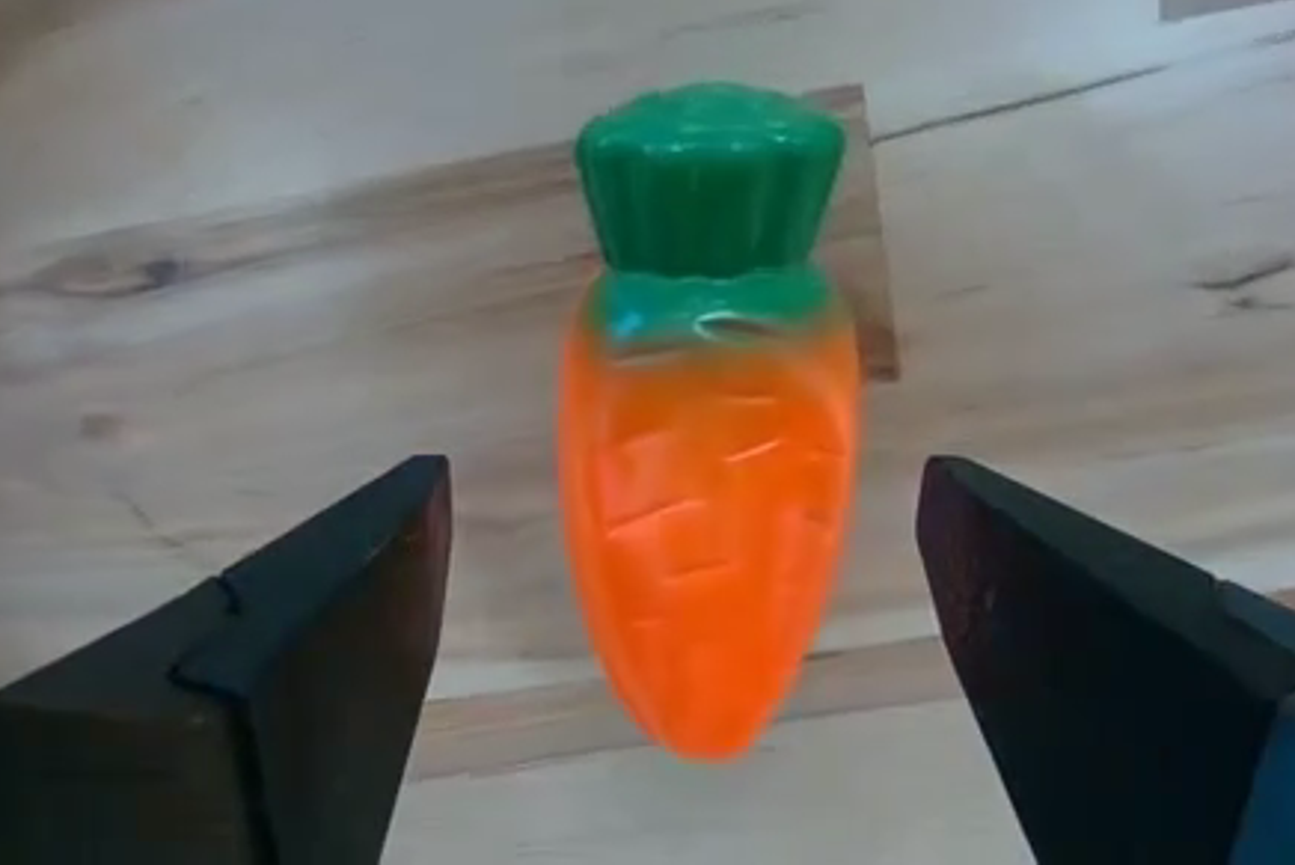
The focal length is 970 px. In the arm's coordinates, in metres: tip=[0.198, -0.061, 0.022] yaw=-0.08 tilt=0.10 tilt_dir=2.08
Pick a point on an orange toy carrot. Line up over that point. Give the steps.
Orange toy carrot: at (714, 378)
Spot straight below the gripper: (705, 455)
Gap right in the picture ≈ 0.001 m
Gap up in the picture ≈ 0.010 m
Picture right, in the arm's axes = (cos(yaw), sin(yaw)) = (cos(-0.08), sin(-0.08)) = (0.997, -0.080)
Picture up, in the arm's axes = (-sin(yaw), cos(yaw)) = (0.080, 0.997)
Move = gap right * picture right + gap up * picture up = 0.001 * (0.997, -0.080) + 0.010 * (0.080, 0.997) = (0.002, 0.010) m
New position = tip + move = (0.198, -0.061) + (0.002, 0.010) = (0.200, -0.051) m
Length of the move = sqrt(0.002^2 + 0.010^2) = 0.010 m
Lined up already (within 0.02 m)? 0.010 < 0.02, so yes
